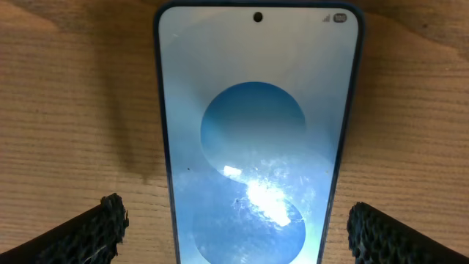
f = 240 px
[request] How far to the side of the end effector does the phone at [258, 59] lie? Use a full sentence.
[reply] Compared with the fingertips, the phone sits off to the side by 0.9 centimeters to the right.
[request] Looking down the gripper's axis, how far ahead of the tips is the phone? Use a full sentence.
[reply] Along the gripper's pointing direction, the phone lies ahead of the fingertips by 1.9 centimeters.
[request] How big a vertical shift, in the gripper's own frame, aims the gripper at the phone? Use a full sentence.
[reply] The up/down move of the end effector in its own frame that lines it up with the phone is 5.8 centimeters up.
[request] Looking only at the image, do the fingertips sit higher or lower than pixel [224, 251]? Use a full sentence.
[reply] In the image, the fingertips appear higher than pixel [224, 251].
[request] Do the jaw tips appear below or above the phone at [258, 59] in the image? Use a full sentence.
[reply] In the image, the jaw tips are below the phone at [258, 59].
